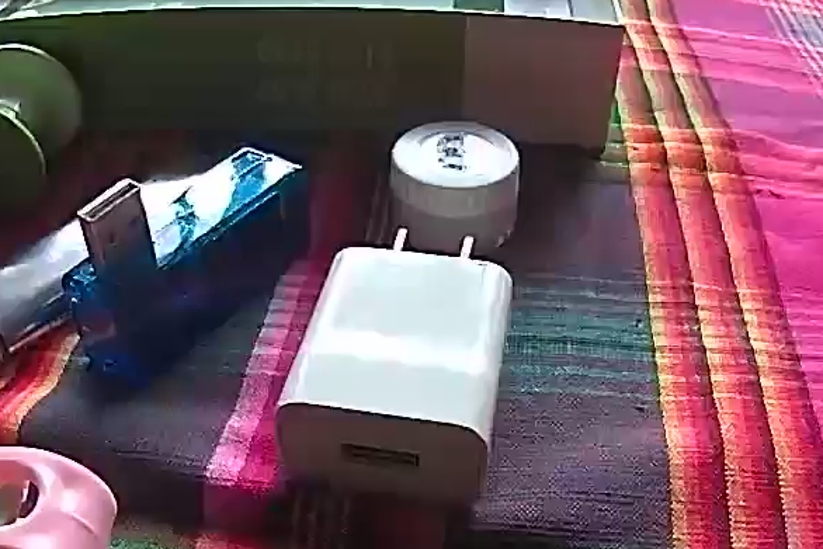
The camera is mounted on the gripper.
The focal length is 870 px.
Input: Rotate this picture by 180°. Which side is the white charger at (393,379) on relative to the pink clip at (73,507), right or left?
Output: left
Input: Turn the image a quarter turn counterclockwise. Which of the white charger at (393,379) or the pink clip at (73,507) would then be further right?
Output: the pink clip
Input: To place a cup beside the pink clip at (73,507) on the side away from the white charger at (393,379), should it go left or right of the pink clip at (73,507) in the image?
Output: left
